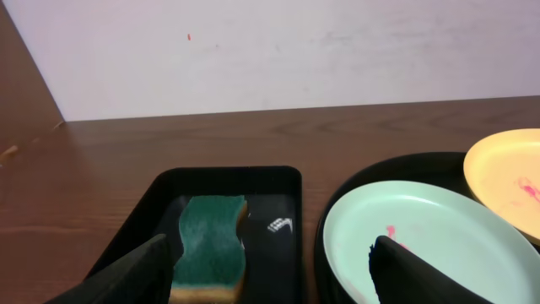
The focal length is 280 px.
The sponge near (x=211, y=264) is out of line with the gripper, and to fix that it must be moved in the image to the right.
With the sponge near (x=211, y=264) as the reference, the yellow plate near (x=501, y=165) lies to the right in the picture.
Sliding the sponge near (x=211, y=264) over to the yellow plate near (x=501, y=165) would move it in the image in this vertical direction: up.
